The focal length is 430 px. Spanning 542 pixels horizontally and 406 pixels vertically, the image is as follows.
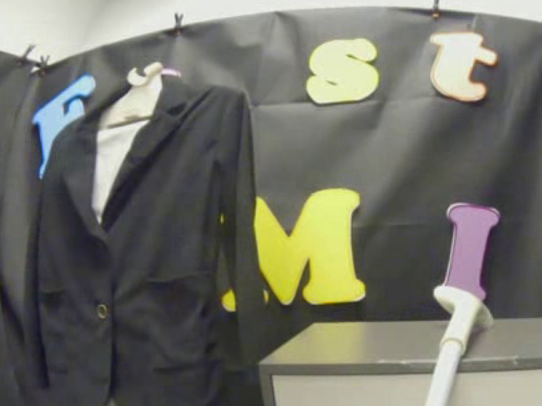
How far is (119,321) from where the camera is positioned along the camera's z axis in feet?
2.081

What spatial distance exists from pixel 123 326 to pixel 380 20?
111.9 centimetres

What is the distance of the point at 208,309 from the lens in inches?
24.75

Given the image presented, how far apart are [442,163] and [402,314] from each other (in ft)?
1.487

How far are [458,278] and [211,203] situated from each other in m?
0.654

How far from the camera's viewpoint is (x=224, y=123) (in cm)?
74.3

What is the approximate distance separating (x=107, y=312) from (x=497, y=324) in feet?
2.225

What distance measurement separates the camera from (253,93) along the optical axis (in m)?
1.212

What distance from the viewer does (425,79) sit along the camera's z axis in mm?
1092

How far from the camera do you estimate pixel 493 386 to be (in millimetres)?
416

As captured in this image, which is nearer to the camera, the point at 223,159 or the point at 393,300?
the point at 223,159

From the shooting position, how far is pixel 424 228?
1.005 metres

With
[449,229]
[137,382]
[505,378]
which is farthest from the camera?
[449,229]

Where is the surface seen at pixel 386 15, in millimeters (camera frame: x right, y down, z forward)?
(262, -677, 1177)

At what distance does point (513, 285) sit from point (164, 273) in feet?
2.702

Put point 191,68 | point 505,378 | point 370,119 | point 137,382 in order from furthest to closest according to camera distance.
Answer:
1. point 191,68
2. point 370,119
3. point 137,382
4. point 505,378

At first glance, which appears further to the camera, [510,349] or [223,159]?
[223,159]

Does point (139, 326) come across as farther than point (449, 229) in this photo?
No

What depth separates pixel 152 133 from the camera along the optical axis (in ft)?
2.386

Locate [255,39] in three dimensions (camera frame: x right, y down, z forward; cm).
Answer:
(-11.4, -59.3, 127.1)

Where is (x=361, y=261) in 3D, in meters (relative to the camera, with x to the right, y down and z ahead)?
(0.223, 0.166, 1.025)

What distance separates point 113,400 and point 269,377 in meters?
0.306

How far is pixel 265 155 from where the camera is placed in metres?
1.147
